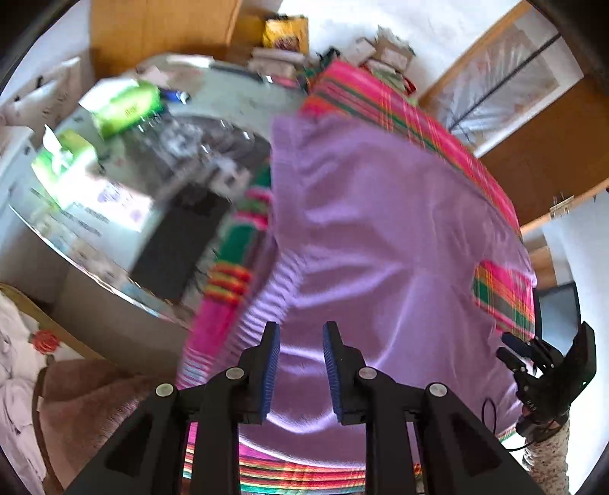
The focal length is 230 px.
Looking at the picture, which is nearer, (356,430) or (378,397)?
(378,397)

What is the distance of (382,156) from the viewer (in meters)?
0.263

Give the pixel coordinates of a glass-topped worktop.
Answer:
(114, 274)

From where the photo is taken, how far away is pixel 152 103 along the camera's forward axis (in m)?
0.285

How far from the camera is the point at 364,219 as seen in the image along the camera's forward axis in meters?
0.218

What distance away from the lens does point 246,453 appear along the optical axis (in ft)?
0.435

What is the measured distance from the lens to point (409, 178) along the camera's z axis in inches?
10.73

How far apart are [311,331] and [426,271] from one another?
0.485 feet

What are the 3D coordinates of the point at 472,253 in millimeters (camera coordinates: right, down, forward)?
(258, -21, 286)

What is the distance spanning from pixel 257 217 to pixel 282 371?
0.408 feet

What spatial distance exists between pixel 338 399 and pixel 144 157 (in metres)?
0.412

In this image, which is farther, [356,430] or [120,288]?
[120,288]

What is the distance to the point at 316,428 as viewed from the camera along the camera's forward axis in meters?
0.145

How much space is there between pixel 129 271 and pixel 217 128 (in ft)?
0.935

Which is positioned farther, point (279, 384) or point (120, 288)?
point (120, 288)

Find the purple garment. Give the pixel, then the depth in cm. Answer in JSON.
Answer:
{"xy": [380, 235], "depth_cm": 21.9}

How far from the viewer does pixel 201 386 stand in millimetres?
74

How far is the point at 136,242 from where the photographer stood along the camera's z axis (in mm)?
252

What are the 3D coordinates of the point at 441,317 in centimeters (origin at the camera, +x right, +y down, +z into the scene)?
(15.6, 5.6, 22.4)
